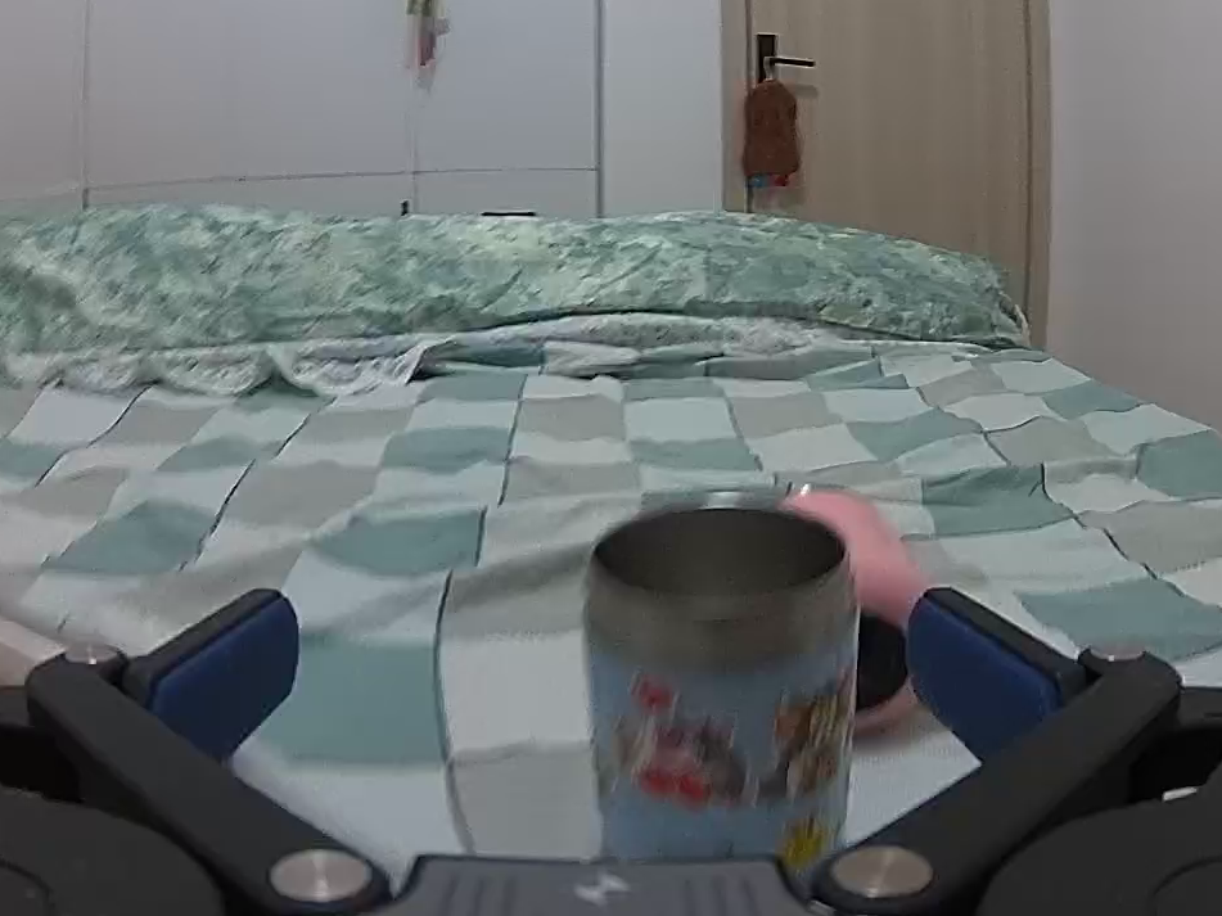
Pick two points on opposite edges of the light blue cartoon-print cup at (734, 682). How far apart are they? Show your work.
Actual size: about 7.7 cm
Edges: (587, 679), (854, 685)
Size in pixels = sqrt((854 - 587)^2 + (685 - 679)^2) = 267 px
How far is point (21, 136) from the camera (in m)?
2.13
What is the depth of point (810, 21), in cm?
232.6
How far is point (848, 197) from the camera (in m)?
2.41
